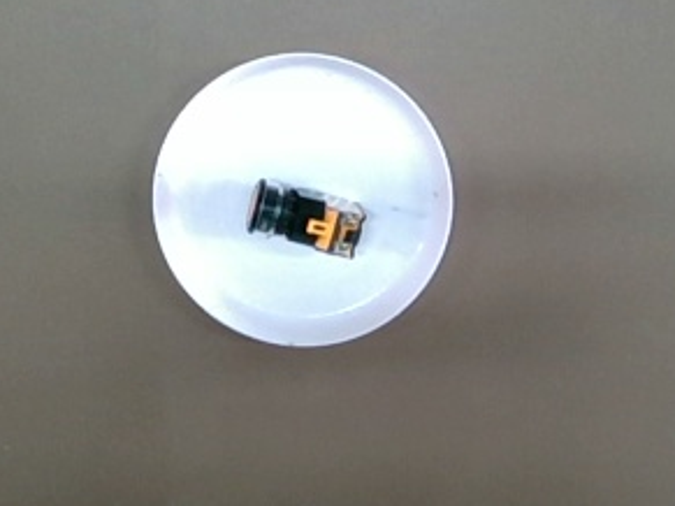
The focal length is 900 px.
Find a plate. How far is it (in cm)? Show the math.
Position in the image: (302, 121)
Opposite edges: (154, 199), (453, 199)
Apparent size = 453 − 154 = 299 px
True size ≈ 18.6 cm
Depth = focal length × true size ÷ apparent size = 900 × 18.6 ÷ 299 = 56.0 cm
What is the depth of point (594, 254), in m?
0.588
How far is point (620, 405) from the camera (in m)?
0.613
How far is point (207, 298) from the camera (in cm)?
57.6
